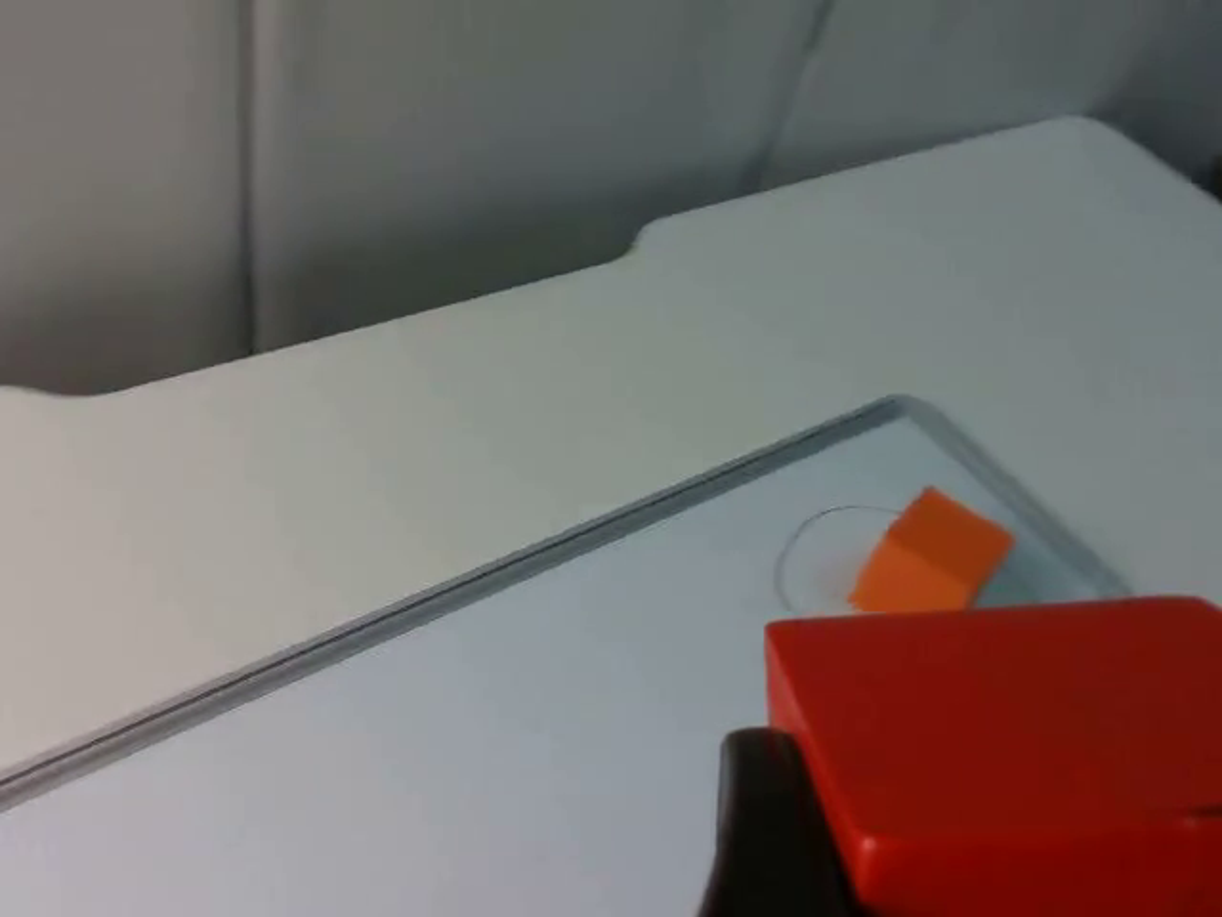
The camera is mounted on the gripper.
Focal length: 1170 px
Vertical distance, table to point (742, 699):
0 millimetres
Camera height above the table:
446 millimetres
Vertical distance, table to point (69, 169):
104 millimetres
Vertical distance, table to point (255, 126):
115 millimetres
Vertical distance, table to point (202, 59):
155 millimetres
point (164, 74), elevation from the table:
149 millimetres
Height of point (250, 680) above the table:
0 millimetres
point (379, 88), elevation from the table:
129 millimetres
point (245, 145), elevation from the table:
104 millimetres
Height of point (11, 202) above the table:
89 millimetres
